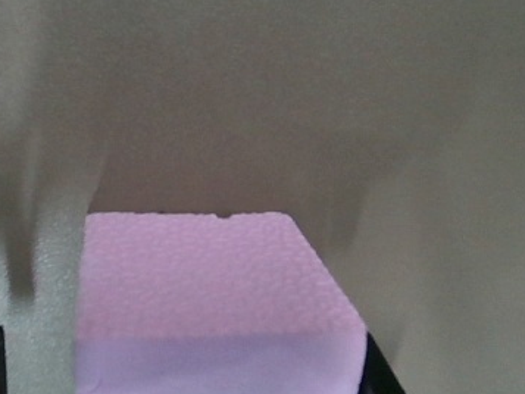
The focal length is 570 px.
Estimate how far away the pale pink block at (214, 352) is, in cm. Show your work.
True size ≈ 5.9 cm
Edges: (77, 352), (363, 352)
Size in pixels = 363 - 77 = 286 px
Distance = focal length * true size / size in pixels = 570 * 5.9 / 286 = 11.8 cm
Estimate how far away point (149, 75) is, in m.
0.16
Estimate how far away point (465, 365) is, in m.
0.20
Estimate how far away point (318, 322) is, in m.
0.12
